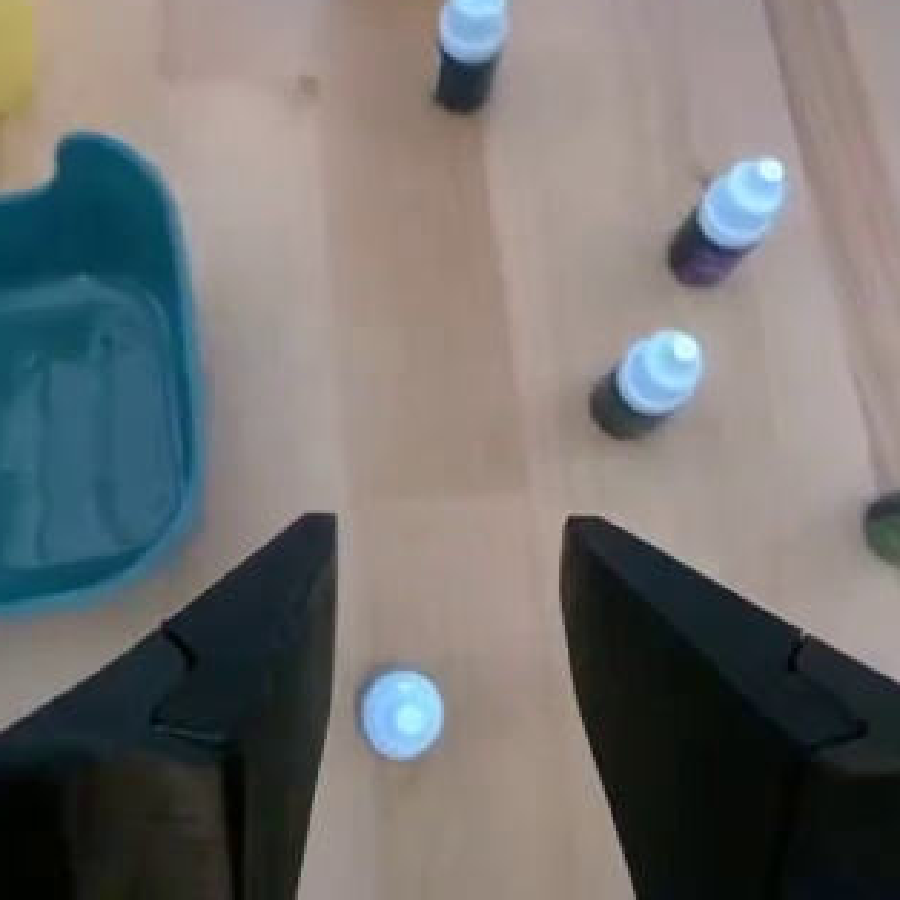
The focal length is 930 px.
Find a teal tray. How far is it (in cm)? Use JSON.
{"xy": [55, 196], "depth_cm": 22.5}
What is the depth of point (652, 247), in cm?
26.6
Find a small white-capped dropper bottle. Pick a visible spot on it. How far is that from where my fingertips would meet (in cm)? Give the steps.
Where the fingertips would meet: at (447, 556), depth ≈ 11.0 cm
Small white-capped dropper bottle: at (399, 712), depth ≈ 19.2 cm
Ahead = object depth − fingertip depth = 19.2 − 11.0 = 8.2 cm
Right of the fingertips ≈ -0.2 cm
Down from the fingertips ≈ 4.7 cm
Distance = √(ahead² + right² + down²) = √(8.2² + (-0.2)² + 4.7²) = 9.5 cm
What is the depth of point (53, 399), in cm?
24.9
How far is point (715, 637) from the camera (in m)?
0.074
